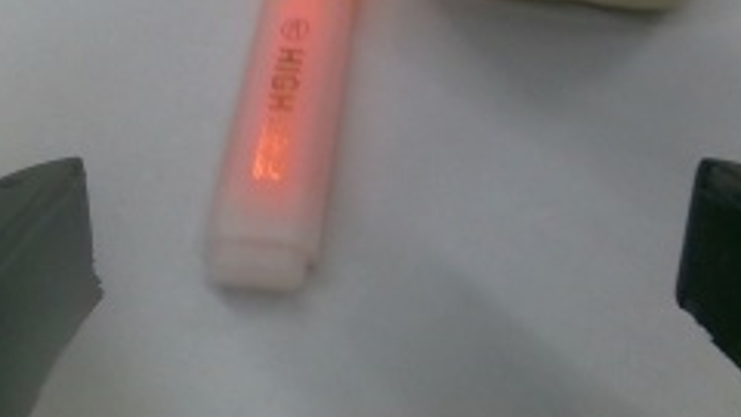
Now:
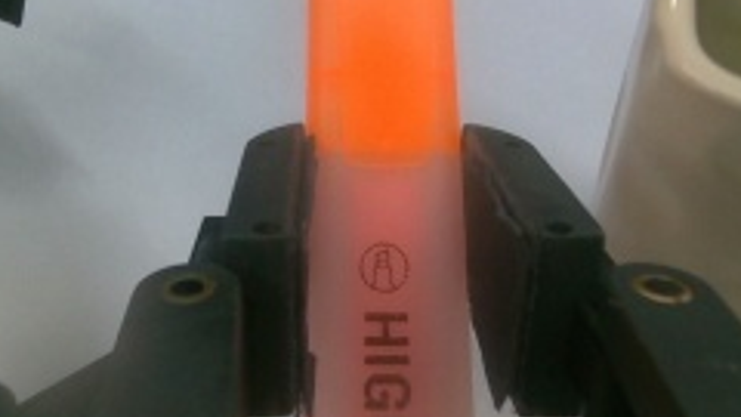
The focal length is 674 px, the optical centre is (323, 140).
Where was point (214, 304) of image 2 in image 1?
on the gripper
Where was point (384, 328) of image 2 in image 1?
moved
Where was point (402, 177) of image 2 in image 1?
moved
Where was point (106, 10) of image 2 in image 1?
out of view
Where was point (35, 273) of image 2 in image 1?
out of view
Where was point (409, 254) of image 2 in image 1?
moved
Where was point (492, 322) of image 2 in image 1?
on the gripper
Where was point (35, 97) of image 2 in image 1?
out of view
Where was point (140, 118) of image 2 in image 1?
out of view
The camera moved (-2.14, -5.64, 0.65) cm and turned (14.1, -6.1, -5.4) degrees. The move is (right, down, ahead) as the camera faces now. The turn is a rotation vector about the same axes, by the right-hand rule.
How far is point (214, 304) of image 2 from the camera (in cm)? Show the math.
Same point in image 1: it moves with the camera, so can't triangulate
Estimated depth ≈ 6.4 cm
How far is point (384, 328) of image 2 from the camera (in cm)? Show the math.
Same point in image 1: it moved, so can't triangulate
Estimated depth ≈ 7.7 cm
